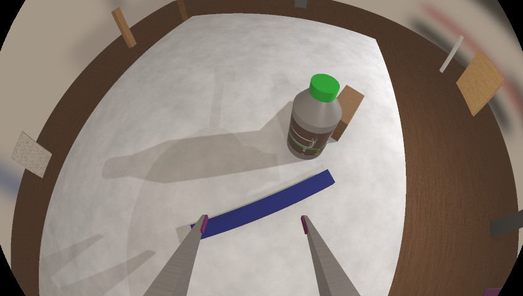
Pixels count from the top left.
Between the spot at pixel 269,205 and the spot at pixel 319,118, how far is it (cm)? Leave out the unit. 12.0
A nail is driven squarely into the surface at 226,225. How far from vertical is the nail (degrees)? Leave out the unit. 0
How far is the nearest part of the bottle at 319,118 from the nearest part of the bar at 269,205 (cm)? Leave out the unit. 2.5
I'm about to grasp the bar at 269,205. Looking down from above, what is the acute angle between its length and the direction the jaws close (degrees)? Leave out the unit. 22
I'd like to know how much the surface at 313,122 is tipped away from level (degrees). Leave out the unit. 57
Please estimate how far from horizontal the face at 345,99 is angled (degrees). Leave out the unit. 0
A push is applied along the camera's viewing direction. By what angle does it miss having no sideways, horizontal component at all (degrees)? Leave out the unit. 28
